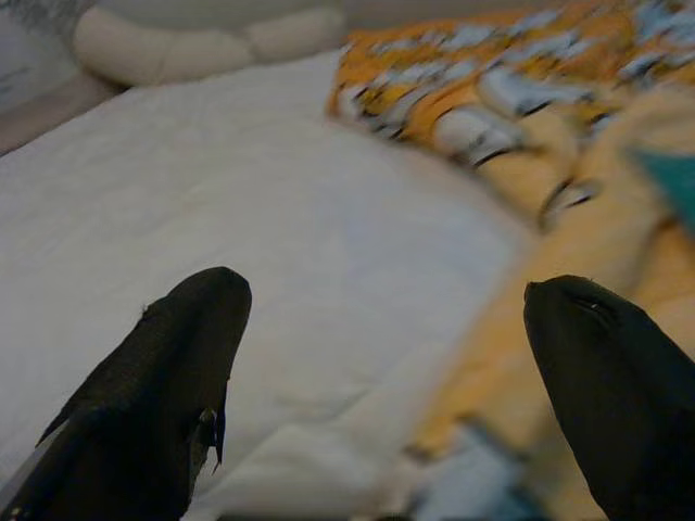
pixel 434,229 distance from viewpoint: 437 millimeters
distance pixel 536,25 to pixel 467,100: 695 millimeters
pixel 301,459 distance from lens: 303 millimeters
pixel 624,174 distance from pixel 261,257: 327 millimeters
closer to camera (pixel 624,174 vs pixel 467,100): pixel 624,174
pixel 434,229 → pixel 602,167 length: 152 millimeters
pixel 536,25 camera depth: 992 millimeters
pixel 261,257 depth estimate: 456 millimeters
